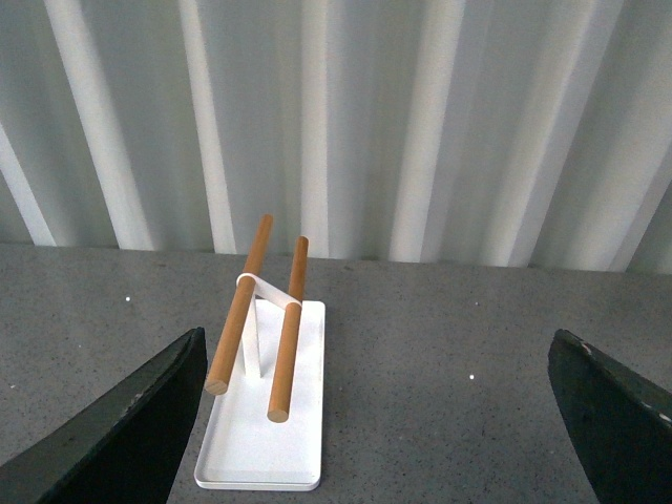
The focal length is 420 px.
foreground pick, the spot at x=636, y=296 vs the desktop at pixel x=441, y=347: the desktop at pixel x=441, y=347
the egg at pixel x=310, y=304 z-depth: no egg in view
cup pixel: not in frame
